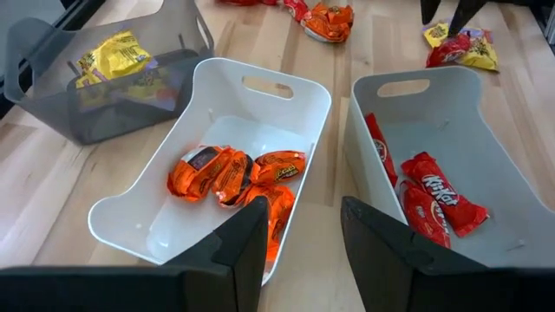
If an object sitting exactly at the photo's centre swapped places with the yellow wrapper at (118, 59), which way would that object move, right or left? Answer: left
To centre the yellow wrapper in the photo, should the yellow wrapper be slid right or left, as seen from the camera? Answer: right
If the image were cropped to keep only x >= width / 2, would the part of the white tray at (143, 221) be cut out? Answer: yes
Nudging the orange-wrapped candy at (199, 167) sideways with fingers on its right side in the camera's view: toward the gripper or away from the gripper? Answer: away from the gripper
